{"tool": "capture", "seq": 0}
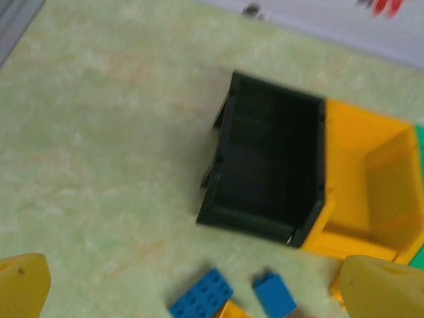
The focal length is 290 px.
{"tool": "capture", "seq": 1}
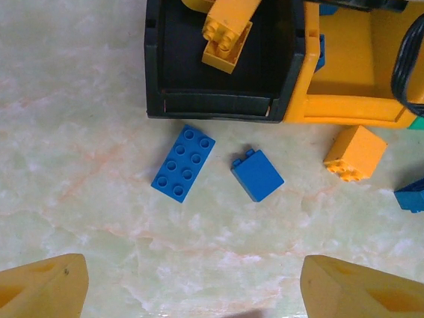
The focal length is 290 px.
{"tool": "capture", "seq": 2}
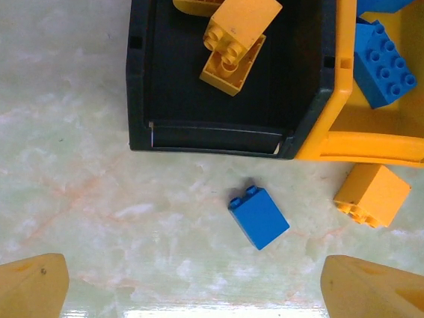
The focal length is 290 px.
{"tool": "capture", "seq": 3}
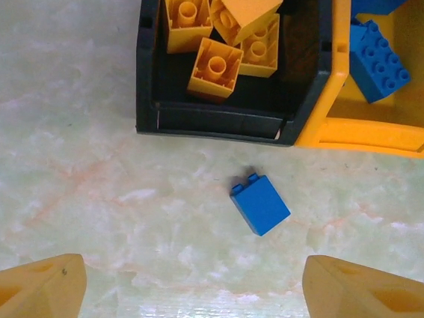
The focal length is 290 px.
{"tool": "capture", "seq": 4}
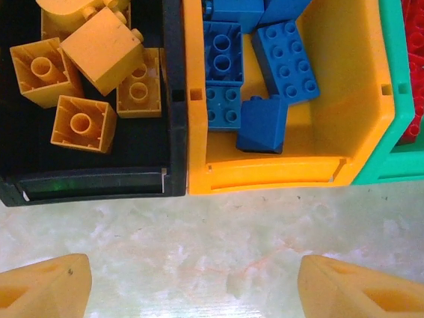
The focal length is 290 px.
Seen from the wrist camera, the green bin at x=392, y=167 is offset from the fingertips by 14 centimetres right.
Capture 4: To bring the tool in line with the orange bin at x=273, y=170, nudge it right.
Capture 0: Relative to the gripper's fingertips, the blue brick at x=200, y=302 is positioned 1 centimetre right, 20 centimetres down and 12 centimetres forward.
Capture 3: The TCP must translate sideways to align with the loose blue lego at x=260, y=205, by 5 centimetres right.
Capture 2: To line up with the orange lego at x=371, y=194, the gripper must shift right.
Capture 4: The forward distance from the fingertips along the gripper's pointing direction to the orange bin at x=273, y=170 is 10 centimetres.
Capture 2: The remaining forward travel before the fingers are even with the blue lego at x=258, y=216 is 11 centimetres.
